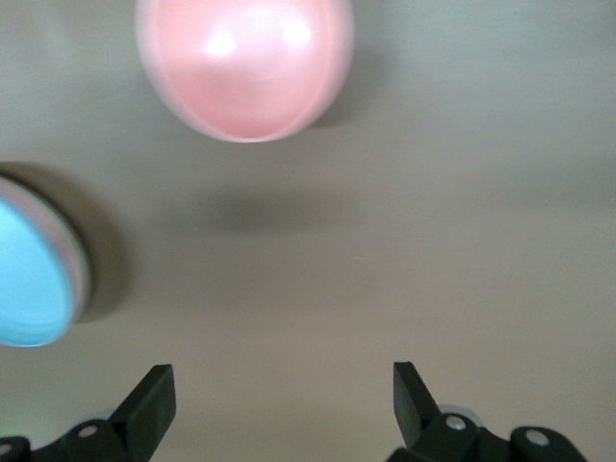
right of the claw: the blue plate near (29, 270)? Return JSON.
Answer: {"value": false}
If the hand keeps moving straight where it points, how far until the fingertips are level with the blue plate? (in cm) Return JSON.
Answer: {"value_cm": 23.0}
